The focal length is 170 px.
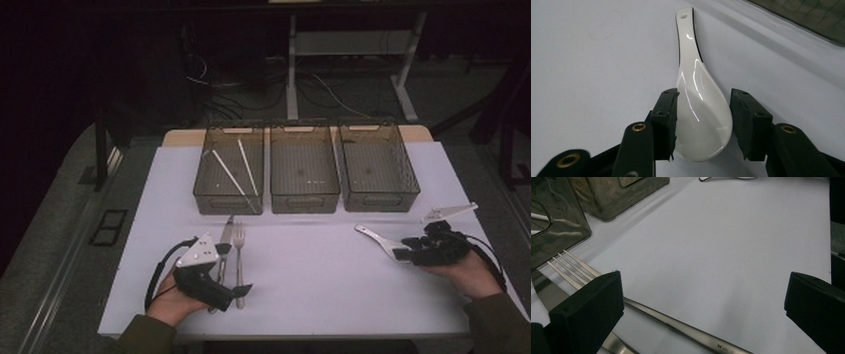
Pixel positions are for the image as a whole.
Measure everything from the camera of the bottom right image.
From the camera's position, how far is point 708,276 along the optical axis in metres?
0.176

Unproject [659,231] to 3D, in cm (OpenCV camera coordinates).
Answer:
(-3.7, -4.4, 21.6)

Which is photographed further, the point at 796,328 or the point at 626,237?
the point at 626,237

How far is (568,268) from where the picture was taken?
16.9cm

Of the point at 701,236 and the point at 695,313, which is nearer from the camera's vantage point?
the point at 695,313

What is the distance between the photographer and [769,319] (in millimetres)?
150

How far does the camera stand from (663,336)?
13.4cm

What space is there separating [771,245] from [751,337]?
5.03 inches

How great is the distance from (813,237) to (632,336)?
25.8 cm

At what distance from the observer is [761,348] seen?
134 millimetres

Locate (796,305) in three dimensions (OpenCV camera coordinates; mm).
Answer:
(52, 19, 79)

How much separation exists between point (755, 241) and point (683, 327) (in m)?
0.145

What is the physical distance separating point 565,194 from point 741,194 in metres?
0.256

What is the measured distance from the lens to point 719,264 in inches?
7.39

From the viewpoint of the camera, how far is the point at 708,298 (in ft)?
0.524

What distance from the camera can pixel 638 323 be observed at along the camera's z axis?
139mm

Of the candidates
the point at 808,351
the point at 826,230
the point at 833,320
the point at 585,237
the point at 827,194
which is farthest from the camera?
the point at 827,194
